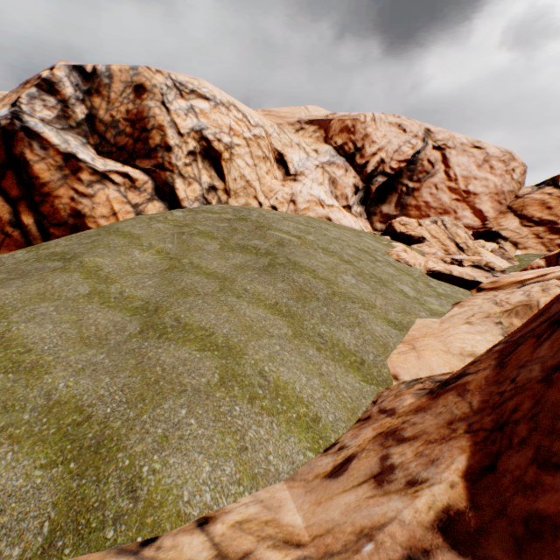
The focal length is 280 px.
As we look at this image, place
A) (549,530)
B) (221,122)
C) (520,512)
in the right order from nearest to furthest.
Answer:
1. (549,530)
2. (520,512)
3. (221,122)

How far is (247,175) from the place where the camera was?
24.7 meters

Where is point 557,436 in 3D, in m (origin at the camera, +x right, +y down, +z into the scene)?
(2.13, 1.20, 2.15)

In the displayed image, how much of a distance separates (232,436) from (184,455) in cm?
84

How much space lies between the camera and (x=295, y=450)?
498cm

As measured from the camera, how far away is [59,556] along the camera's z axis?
332 cm

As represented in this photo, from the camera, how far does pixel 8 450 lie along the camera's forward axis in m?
4.49

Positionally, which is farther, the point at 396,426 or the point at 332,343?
the point at 332,343

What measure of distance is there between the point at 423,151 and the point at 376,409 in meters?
39.3

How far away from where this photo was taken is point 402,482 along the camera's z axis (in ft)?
9.10

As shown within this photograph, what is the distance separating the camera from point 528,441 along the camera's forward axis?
2.33 metres

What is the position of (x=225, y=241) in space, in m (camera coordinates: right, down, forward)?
(-2.91, -2.07, 14.88)

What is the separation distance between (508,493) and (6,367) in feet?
28.5

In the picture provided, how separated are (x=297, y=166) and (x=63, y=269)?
84.4ft

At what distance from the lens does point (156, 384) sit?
5.59 m

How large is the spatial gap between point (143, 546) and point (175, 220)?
16505 millimetres

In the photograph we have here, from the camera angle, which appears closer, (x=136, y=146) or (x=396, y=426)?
(x=396, y=426)

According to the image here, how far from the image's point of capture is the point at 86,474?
13.5ft

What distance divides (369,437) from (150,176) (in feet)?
68.4

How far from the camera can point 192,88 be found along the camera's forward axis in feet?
73.5

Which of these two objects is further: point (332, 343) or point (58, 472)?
point (332, 343)

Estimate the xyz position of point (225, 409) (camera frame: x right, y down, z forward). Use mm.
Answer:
(-1024, 2433, 5242)

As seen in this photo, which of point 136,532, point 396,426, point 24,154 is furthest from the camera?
point 24,154
